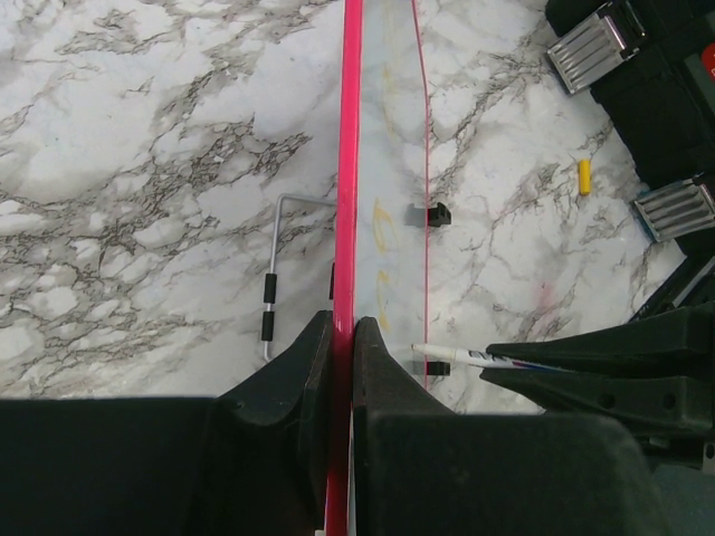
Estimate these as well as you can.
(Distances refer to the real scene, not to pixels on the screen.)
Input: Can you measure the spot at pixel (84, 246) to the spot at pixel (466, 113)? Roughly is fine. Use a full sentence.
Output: The 3D distance between the spot at pixel (84, 246) and the spot at pixel (466, 113) comes to 16 inches.
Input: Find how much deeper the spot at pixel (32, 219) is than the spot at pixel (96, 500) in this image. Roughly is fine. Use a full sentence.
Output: Relative to the camera, the spot at pixel (32, 219) is deeper than the spot at pixel (96, 500) by 12 inches.
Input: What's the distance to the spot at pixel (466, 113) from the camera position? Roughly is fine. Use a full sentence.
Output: In camera coordinates, the spot at pixel (466, 113) has a depth of 19 inches.
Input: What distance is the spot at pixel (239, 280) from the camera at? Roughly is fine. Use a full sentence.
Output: Relative to the camera, the spot at pixel (239, 280) sits at a depth of 15 inches.
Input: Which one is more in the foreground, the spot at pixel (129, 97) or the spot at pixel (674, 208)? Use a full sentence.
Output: Looking at the spot at pixel (129, 97) and the spot at pixel (674, 208), the camera sits closer to the spot at pixel (129, 97).
